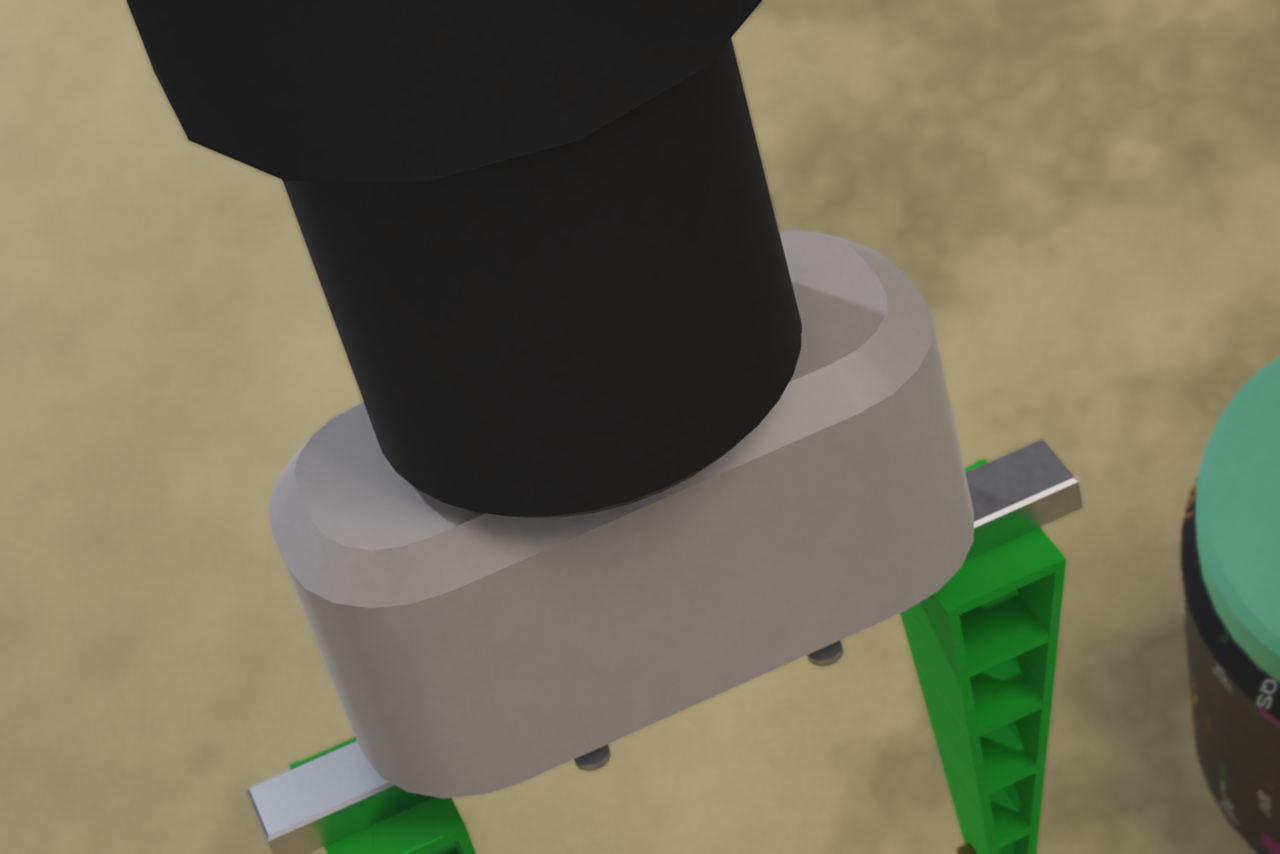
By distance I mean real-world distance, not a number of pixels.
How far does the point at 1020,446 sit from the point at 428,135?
362 mm

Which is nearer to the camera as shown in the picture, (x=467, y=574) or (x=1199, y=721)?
(x=467, y=574)

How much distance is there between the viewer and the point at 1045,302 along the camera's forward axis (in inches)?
27.09

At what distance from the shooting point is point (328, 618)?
38.7 centimetres

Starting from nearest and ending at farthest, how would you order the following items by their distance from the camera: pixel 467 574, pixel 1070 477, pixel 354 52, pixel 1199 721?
pixel 354 52, pixel 467 574, pixel 1070 477, pixel 1199 721

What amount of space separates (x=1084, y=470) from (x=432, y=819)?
0.927ft

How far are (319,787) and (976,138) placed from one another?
1.115ft

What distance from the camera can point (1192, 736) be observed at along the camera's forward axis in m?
0.632

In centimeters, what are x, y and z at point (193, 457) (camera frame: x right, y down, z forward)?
(-10.2, 0.7, 70.9)

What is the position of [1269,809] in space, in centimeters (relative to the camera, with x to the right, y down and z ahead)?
(11.8, 7.2, 58.6)

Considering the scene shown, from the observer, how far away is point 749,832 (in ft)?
2.098

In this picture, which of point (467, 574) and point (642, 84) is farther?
point (467, 574)

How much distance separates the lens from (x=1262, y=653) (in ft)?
1.766

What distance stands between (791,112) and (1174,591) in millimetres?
153

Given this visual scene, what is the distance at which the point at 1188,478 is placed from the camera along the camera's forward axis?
26.01 inches

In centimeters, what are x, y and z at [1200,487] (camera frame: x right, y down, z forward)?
(9.9, 1.1, 55.0)

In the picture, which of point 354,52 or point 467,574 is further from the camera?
point 467,574

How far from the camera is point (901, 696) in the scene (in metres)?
0.648

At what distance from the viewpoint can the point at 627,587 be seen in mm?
389

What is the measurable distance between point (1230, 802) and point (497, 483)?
0.903 ft

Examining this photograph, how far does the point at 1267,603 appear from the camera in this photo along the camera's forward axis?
53.6 cm

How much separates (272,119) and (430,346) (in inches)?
1.59

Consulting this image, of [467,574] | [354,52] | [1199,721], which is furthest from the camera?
[1199,721]
